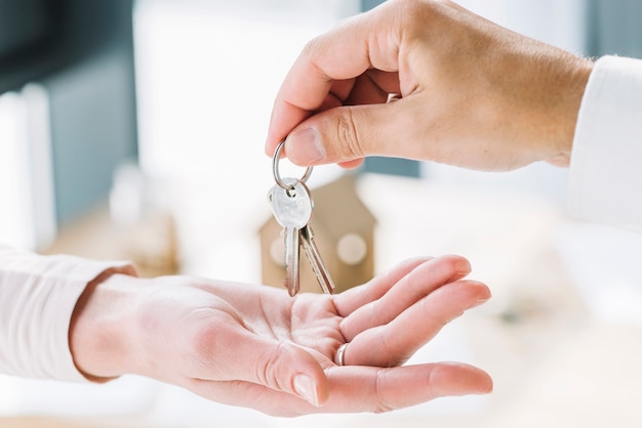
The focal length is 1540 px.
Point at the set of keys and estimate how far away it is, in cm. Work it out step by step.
Pixel: (295, 226)
Edges: (279, 144), (324, 292)
Apparent size = sqrt((324 - 279)^2 + (292 - 144)^2) = 155 px
True size ≈ 7.4 cm
Depth = focal length * true size / apparent size = 1540 * 7.4 / 155 = 73.5 cm
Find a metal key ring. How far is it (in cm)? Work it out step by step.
Pixel: (277, 169)
Edges: (274, 152), (304, 182)
Apparent size = sqrt((304 - 274)^2 + (182 - 152)^2) = 42 px
True size ≈ 2.0 cm
Depth = focal length * true size / apparent size = 1540 * 2.0 / 42 = 73.3 cm
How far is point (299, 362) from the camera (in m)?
0.65
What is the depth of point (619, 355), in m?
1.02
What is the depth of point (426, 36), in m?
0.69
